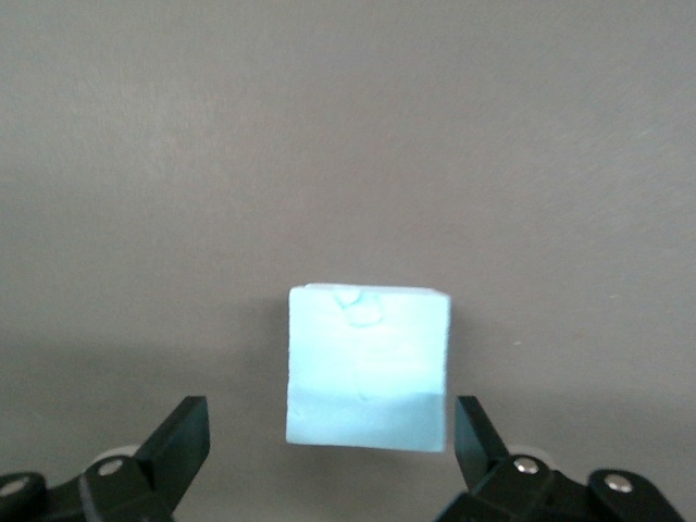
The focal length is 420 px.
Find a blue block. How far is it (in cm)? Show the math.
Pixel: (368, 345)
Edge pixels: (364, 446), (370, 286)
Size in pixels = sqrt((370 - 364)**2 + (446 - 286)**2) = 160 px
Actual size ~ 6.0 cm
Depth = focal length * actual size / size in pixels = 420 * 6.0 / 160 = 15.8 cm
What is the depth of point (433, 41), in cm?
21.4
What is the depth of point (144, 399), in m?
0.218
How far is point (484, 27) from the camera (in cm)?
21.3
